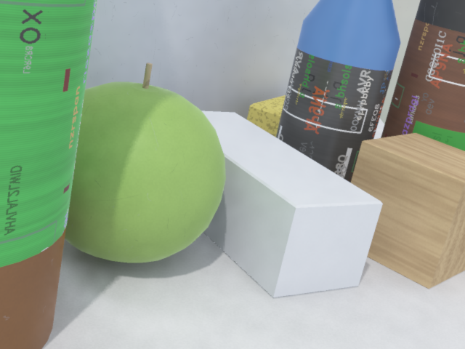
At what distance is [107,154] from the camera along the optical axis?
25.5 centimetres

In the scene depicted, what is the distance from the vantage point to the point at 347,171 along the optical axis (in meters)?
0.39

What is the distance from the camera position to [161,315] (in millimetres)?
262

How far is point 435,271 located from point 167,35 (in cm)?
18.9

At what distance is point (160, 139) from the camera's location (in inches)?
10.24

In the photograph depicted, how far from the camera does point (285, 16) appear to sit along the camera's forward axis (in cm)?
49.3

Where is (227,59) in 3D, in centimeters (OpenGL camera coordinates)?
(-0.4, 7.4, -44.4)

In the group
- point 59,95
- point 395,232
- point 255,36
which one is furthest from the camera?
point 255,36

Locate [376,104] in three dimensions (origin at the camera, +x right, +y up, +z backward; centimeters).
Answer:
(7.9, 3.8, -37.7)

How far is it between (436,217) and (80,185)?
0.17 meters

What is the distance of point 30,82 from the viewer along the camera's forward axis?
0.18 m

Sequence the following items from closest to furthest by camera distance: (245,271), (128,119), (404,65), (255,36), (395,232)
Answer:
(128,119), (245,271), (395,232), (404,65), (255,36)

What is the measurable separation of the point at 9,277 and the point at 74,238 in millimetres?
74

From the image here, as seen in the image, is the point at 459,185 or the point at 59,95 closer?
the point at 59,95

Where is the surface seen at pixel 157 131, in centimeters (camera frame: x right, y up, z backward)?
(-2.8, 1.6, -26.1)

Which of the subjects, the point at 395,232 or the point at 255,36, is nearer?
the point at 395,232

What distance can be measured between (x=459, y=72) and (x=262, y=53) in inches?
5.98

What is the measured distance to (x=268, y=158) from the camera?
329 mm

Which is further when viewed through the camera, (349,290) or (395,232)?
(395,232)

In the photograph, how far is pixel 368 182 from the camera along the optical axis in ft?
1.14

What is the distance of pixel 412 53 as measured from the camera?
39.2 centimetres

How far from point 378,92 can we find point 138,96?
15.6 cm

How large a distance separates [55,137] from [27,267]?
0.04 metres
